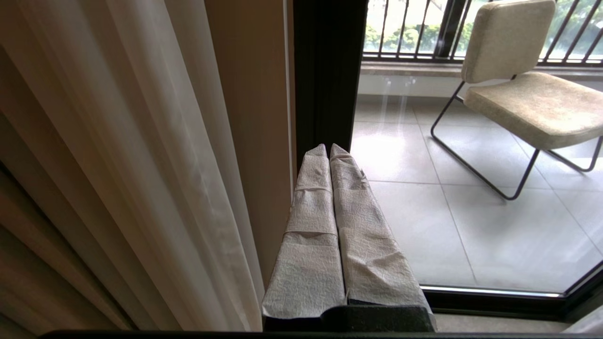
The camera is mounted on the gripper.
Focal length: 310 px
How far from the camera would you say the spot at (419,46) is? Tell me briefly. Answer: Roughly 2.04 meters.
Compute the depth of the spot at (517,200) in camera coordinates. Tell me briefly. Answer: Around 1.53 meters.
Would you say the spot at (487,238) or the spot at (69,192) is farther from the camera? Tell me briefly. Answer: Probably the spot at (487,238).
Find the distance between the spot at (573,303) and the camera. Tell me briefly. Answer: Around 1.06 meters.
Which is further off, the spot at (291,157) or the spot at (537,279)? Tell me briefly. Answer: Looks like the spot at (537,279).
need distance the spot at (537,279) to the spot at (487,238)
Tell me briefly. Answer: Approximately 0.23 meters.
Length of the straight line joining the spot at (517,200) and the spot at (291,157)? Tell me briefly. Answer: I get 1.46 meters.
